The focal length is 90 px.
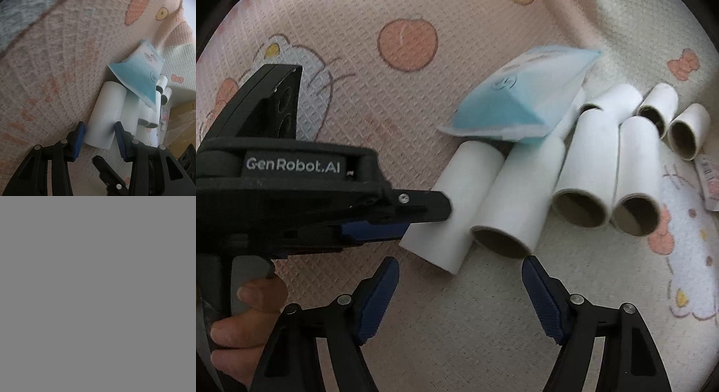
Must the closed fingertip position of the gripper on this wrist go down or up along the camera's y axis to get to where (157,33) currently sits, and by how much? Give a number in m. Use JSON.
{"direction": "up", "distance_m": 0.240}

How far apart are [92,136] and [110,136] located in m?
0.024

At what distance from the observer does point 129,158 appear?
0.061 m

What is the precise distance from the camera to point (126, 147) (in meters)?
0.070

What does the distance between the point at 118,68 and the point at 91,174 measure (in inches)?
6.98

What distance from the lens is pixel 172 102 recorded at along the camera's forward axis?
0.958 ft

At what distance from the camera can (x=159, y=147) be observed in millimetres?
62

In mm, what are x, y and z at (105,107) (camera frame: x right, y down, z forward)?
(10, 13, 121)

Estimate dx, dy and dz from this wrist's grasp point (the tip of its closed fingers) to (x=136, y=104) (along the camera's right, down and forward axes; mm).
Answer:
(58, -27, 14)

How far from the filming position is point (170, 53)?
0.214 m

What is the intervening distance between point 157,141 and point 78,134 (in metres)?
0.262

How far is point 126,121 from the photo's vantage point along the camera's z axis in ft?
0.436

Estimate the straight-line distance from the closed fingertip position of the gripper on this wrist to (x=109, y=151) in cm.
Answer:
6.5

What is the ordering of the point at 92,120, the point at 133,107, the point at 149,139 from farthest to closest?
the point at 149,139 > the point at 133,107 > the point at 92,120

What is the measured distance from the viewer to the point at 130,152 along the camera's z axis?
6.5cm

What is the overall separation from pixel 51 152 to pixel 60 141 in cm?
1.5

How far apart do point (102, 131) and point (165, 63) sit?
0.316 meters

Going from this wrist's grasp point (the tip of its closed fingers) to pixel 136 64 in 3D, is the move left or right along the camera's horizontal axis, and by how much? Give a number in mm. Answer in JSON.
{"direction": "right", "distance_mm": 54}

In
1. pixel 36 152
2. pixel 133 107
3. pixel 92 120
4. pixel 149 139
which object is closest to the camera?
pixel 36 152

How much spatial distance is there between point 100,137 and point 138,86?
0.083 m

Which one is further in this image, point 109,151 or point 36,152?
point 109,151

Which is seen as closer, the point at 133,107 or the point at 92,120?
the point at 92,120

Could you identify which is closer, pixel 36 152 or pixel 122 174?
pixel 36 152

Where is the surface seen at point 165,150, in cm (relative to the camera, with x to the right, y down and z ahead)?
(6.0, 4.7, 5.7)

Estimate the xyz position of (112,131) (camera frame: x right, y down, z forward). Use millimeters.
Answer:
(19, 44, 116)

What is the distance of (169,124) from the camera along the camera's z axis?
0.258 metres

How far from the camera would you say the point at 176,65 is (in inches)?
8.88
